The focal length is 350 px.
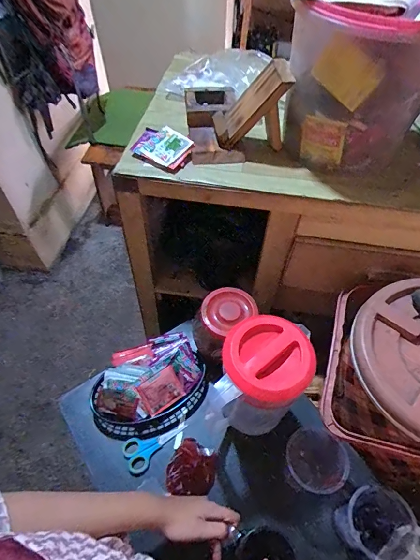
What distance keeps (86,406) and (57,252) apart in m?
1.212

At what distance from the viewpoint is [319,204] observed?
0.614 meters

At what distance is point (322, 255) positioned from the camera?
682 mm

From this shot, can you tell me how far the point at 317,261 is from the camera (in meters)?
0.695

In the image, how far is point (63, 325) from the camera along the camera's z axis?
1.520 metres

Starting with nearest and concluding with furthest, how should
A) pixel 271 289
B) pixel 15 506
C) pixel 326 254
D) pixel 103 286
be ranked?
pixel 15 506
pixel 326 254
pixel 271 289
pixel 103 286

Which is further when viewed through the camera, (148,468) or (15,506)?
(148,468)

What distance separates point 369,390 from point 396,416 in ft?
0.148

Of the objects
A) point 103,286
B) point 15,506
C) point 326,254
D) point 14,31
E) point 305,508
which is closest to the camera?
point 15,506

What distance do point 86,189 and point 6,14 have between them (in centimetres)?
98.8

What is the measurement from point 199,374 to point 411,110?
1.862 ft

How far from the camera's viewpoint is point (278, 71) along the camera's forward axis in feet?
1.907

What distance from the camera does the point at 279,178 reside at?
0.622 m

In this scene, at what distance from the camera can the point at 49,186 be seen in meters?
1.484

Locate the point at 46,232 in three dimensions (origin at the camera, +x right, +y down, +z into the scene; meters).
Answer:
(-0.739, -0.215, 1.600)

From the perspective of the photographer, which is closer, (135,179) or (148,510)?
(148,510)

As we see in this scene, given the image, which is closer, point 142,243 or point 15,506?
point 15,506

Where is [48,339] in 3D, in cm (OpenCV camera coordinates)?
(-68.1, 25.2, 149.3)

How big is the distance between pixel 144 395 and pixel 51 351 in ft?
3.312

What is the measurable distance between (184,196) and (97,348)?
1059 mm

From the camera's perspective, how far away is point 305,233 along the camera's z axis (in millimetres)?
658

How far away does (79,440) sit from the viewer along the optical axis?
654mm

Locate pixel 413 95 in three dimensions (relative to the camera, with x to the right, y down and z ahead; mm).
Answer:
(299, -270, 521)
